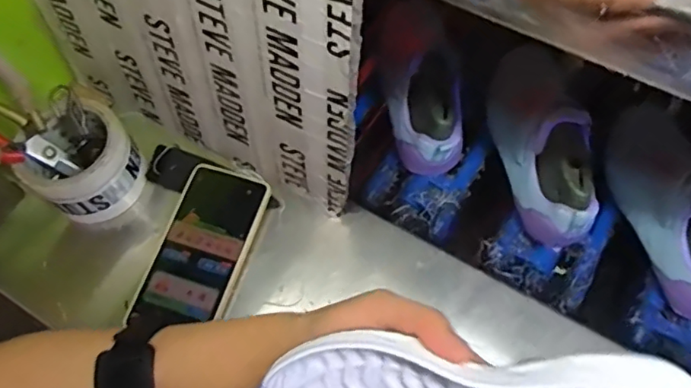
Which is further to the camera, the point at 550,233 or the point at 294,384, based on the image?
the point at 550,233

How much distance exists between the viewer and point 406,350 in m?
0.305

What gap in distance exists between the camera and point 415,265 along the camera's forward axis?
52.7cm

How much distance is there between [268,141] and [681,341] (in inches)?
15.86

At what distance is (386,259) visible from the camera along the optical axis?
0.535m

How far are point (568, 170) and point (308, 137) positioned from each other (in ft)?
0.743

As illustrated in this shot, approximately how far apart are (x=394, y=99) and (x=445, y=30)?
0.124 m

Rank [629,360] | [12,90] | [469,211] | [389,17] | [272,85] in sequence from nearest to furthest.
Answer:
[629,360] < [272,85] < [12,90] < [389,17] < [469,211]

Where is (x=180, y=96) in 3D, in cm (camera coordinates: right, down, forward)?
(-15.5, -9.2, 53.5)

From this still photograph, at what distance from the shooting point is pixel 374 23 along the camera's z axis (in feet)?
2.128

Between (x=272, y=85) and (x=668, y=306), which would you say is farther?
(x=668, y=306)

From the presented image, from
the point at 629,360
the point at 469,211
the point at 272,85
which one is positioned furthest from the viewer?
the point at 469,211

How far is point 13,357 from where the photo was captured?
1.170ft

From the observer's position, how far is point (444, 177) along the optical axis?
0.589m

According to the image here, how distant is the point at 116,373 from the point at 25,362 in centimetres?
6.2

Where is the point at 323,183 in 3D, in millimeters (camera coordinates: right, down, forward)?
(-20, -9, 510)

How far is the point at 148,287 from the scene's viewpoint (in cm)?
50.7

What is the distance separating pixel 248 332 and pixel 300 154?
190 millimetres

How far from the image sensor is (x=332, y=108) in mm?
417

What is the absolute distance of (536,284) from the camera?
544mm

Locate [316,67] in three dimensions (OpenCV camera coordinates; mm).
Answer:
(-20, -87, 389)

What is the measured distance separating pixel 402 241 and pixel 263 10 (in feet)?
0.829

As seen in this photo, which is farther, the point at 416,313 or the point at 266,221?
the point at 266,221
